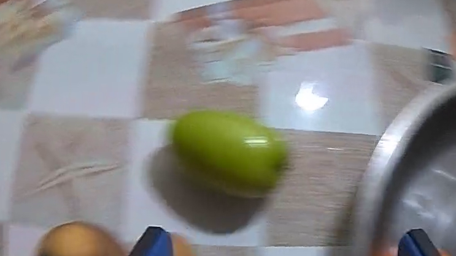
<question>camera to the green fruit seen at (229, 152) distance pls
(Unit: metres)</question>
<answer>Approximately 0.158 metres</answer>
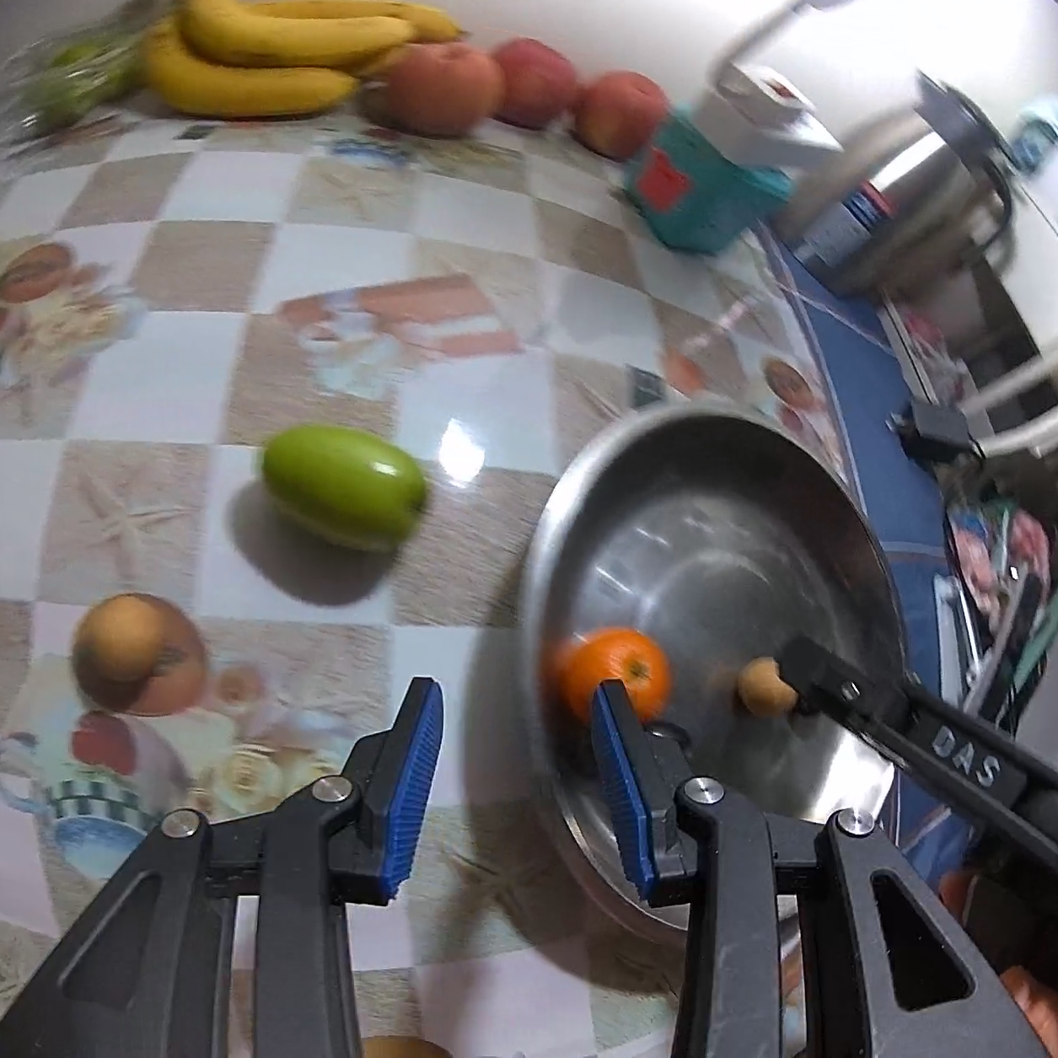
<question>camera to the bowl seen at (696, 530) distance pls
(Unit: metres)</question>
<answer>Approximately 0.230 metres</answer>
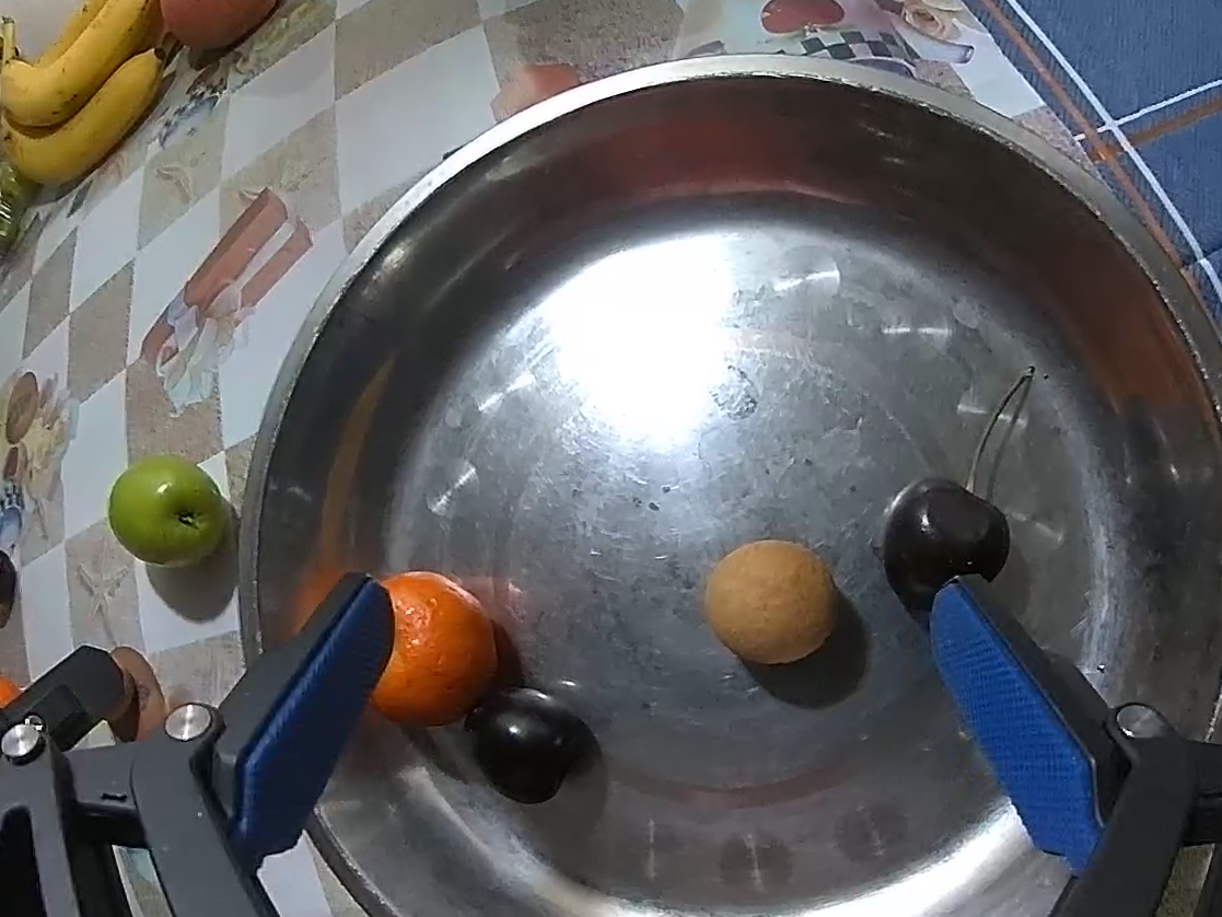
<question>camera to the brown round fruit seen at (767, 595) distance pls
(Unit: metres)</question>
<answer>Approximately 0.126 metres</answer>
